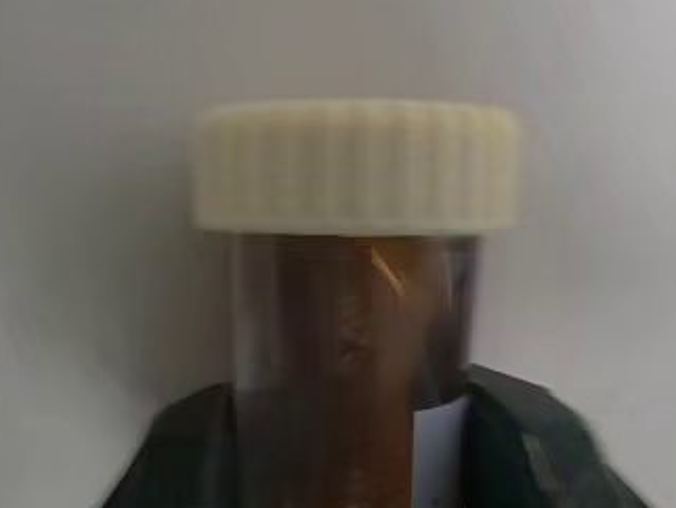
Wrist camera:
How much farther off is the point at column 624, row 187 than the point at column 336, row 406? Measure in metres.
0.033 meters behind.

What is the range offset of the point at column 551, row 57 behind the point at column 311, row 227? Measure in metres.
Looks like 0.029 meters.

What's the distance between the point at column 311, row 227 and the point at column 509, row 429? Measure in metres.
The distance is about 0.027 meters.

Between the point at column 639, row 311 and the point at column 509, row 429, which is further from where the shot was taken?
Probably the point at column 639, row 311.

Quick one: depth of the point at column 106, row 341? Measure in metres.
The depth is 0.097 meters.

